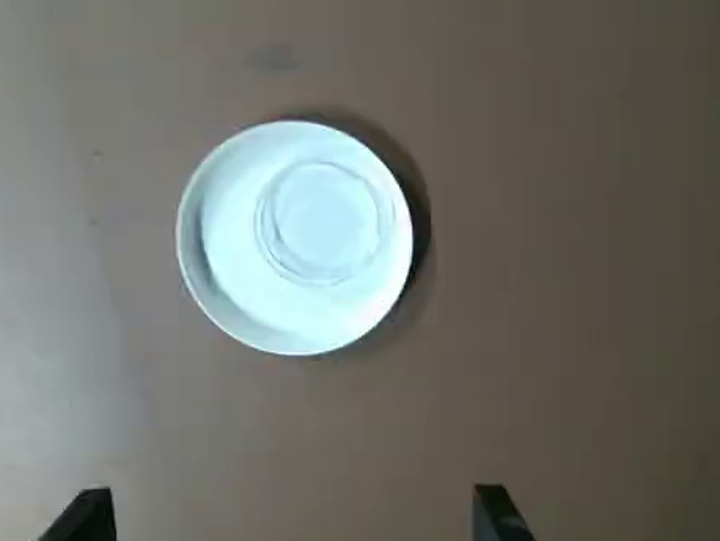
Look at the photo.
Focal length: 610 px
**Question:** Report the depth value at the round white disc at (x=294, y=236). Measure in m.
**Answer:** I'd say 0.491 metres.

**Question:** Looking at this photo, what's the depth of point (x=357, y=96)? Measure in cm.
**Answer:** 47.2 centimetres from the camera.

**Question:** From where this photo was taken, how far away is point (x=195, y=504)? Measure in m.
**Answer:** 0.543 metres.

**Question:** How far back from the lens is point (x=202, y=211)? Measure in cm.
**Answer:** Approximately 48.4 centimetres.

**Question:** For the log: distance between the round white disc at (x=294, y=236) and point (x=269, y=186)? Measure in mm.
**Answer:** About 45 millimetres.

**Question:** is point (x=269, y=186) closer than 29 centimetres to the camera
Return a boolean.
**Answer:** false

